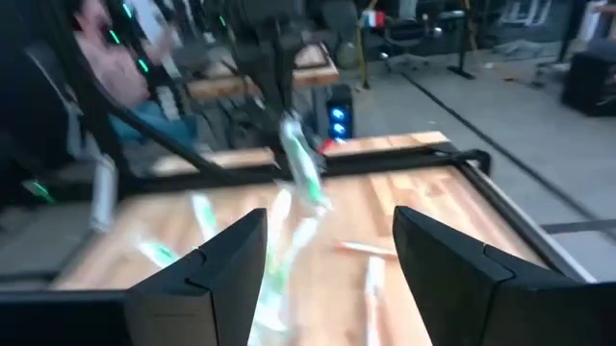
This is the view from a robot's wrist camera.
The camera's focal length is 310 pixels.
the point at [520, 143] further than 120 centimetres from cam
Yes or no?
Yes
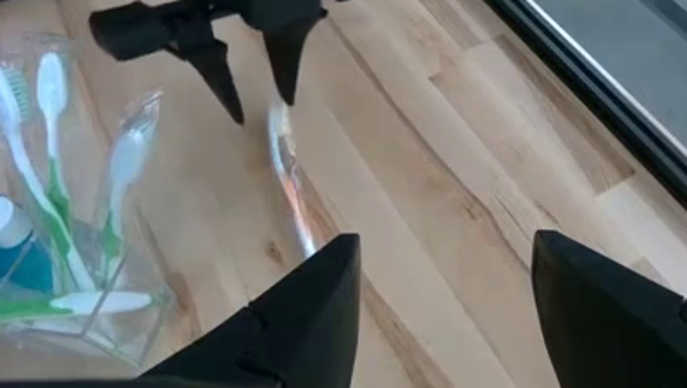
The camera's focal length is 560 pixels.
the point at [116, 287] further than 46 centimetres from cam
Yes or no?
No
